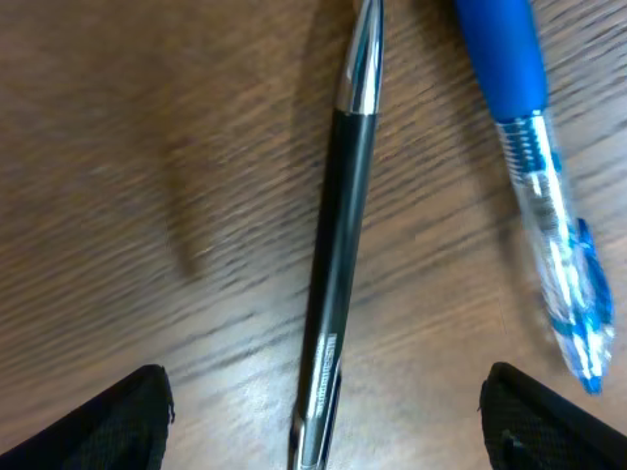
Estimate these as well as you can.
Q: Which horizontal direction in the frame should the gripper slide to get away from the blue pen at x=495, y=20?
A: left
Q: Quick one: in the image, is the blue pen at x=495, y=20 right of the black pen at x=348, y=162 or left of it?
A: right
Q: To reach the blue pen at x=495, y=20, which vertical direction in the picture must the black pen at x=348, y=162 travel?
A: up
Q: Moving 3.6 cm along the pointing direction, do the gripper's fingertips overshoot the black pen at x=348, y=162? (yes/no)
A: yes
